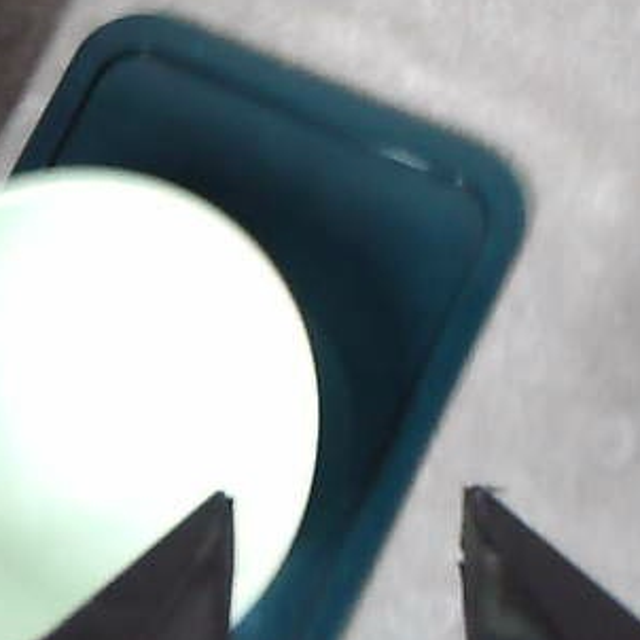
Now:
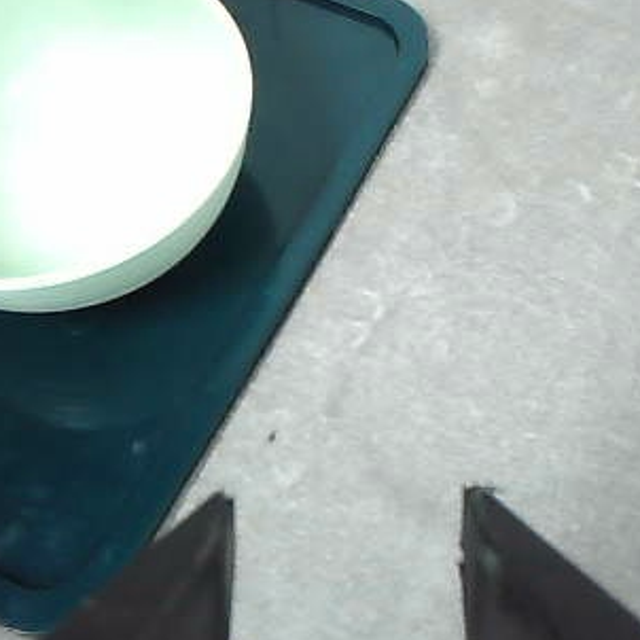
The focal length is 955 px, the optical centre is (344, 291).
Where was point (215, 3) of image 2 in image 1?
[265, 279]
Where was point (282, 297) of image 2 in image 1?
[361, 576]
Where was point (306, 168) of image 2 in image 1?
[380, 391]
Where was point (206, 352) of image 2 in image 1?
out of view
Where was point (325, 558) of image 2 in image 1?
out of view
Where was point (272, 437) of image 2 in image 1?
out of view
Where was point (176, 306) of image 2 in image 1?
hidden
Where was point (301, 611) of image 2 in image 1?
out of view
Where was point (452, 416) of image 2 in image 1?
out of view
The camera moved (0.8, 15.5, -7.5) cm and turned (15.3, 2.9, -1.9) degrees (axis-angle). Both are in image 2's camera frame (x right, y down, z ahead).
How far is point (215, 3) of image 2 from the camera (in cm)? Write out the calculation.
Same point in image 1: (265, 279)
Lens distortion: small
With the camera's turn undone = (265, 279) rotated by (-15.3, -2.9, 1.9) degrees = (208, 536)
Shift in y = 536 - 3 = 533 px
Pixels from centre = 536 - 291 = 245 px
Depth = (focal length * move down - pixels from centre * move ahead) / shift = (955 * 15.5 - 245 * (-7.5)) / 533 = (14802.5 - (-1837.5)) / 533 = 16640 / 533 = 31.2 cm
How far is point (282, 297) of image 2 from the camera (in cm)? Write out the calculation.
Same point in image 1: (361, 576)
Lens distortion: small
With the camera's turn undone = (361, 576) rotated by (-15.3, -2.9, 1.9) degrees = (296, 886)
Shift in y = 886 - 297 = 589 px
Pixels from centre = 886 - 291 = 595 px
Depth = (focal length * move down - pixels from centre * move ahead) / shift = (955 * 15.5 - 595 * (-7.5)) / 589 = (14802.5 - (-4462.5)) / 589 = 19265 / 589 = 32.7 cm
